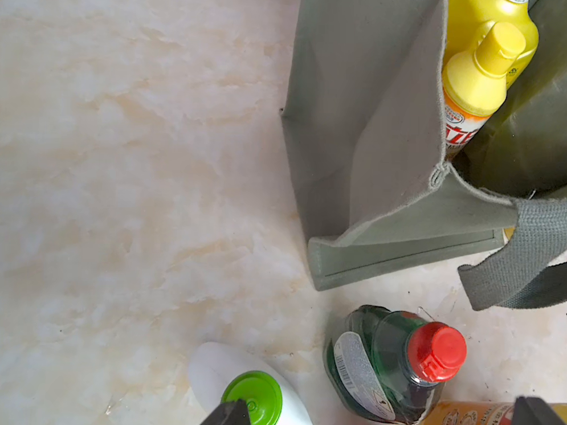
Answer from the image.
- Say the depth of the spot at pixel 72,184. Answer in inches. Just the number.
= 16.8
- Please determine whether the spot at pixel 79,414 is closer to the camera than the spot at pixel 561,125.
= Nope
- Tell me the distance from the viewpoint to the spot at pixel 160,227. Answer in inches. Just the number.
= 16.4
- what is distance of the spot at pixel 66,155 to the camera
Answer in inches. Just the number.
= 17.1
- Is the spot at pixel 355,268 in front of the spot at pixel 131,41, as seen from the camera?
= Yep
